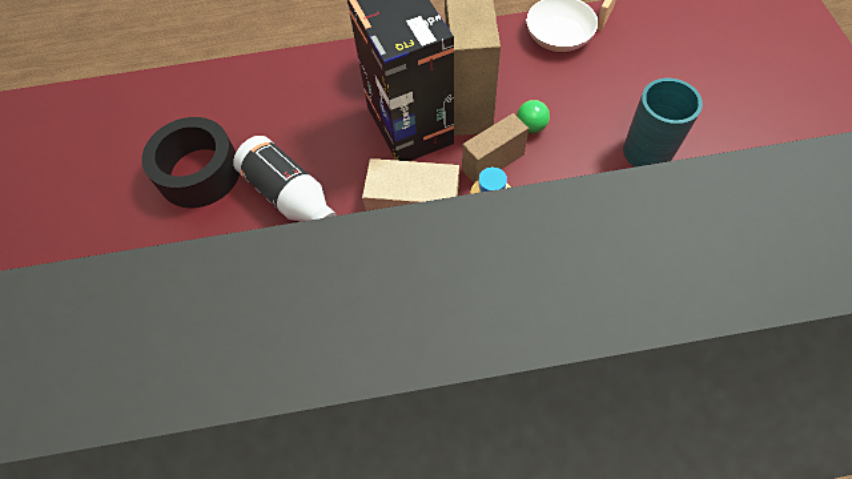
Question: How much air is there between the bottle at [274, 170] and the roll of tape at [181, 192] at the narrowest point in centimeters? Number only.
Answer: 0.6

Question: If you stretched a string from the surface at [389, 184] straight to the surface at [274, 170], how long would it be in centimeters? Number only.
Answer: 13.7

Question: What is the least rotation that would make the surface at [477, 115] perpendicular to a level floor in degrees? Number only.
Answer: 0

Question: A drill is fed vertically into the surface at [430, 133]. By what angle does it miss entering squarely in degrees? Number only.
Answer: 90

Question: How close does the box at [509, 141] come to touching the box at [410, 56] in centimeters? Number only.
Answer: 4.0

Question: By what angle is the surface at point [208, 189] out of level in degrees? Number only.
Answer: 90

